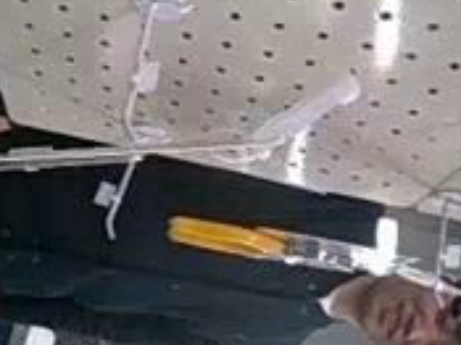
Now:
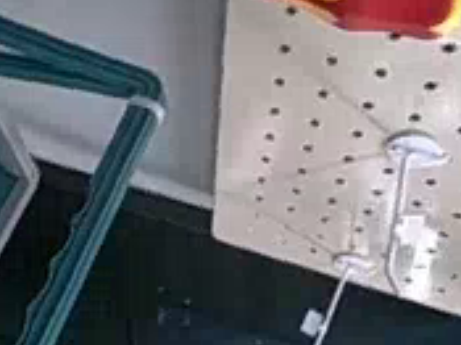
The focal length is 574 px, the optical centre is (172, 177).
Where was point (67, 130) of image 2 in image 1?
out of view
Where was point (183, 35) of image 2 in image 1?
out of view
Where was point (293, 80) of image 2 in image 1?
out of view
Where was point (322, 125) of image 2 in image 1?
out of view
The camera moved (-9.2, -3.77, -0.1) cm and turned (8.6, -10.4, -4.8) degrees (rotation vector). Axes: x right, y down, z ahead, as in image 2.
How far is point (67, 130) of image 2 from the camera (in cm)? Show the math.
Same point in image 1: out of view, so can't triangulate
Estimated depth ≈ 58.8 cm
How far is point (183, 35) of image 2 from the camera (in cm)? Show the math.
Same point in image 1: out of view, so can't triangulate
Estimated depth ≈ 41.6 cm
